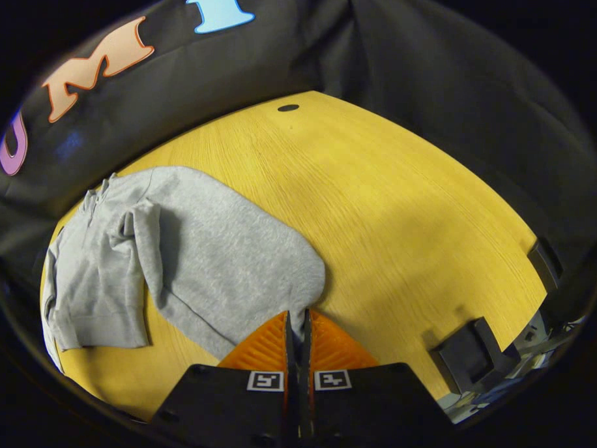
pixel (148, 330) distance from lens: 16.8 centimetres
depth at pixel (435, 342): 12.5 centimetres
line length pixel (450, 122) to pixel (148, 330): 85.5 centimetres
